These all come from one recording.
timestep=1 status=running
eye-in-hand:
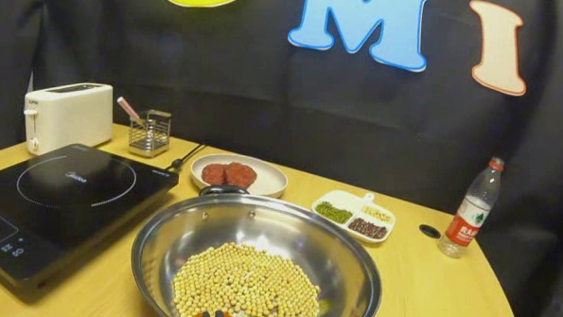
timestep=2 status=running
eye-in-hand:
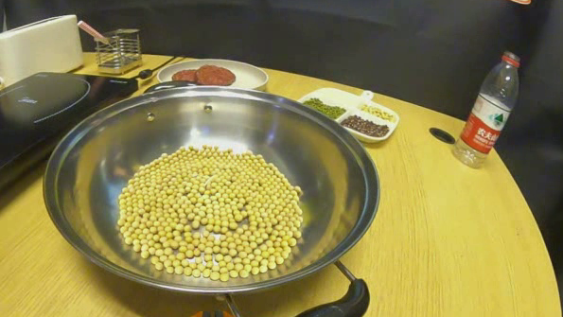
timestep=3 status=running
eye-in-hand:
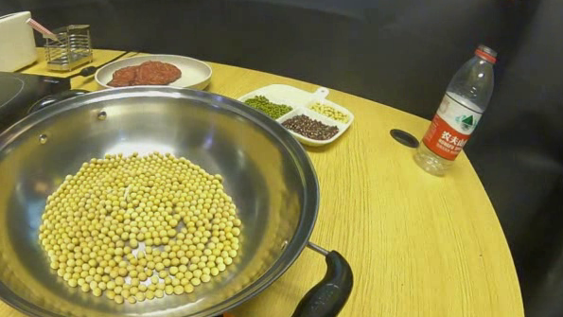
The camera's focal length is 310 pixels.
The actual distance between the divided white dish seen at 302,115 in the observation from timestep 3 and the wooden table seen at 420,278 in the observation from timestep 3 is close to 0.316 meters.
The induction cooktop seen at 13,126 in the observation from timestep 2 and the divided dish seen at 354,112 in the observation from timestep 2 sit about 0.517 meters from each other.
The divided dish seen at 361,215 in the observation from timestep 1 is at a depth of 0.598 meters.
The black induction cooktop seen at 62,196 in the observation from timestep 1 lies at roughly 0.329 meters from the camera.
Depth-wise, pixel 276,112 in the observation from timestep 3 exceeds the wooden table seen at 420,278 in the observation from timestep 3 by 0.206 meters.
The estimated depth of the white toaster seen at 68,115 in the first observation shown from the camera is 0.510 meters.
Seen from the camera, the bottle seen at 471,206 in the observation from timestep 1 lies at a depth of 0.493 meters.
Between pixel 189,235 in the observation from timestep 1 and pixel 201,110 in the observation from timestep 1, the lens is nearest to pixel 189,235 in the observation from timestep 1.
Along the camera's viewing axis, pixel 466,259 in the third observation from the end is 0.526 meters out.
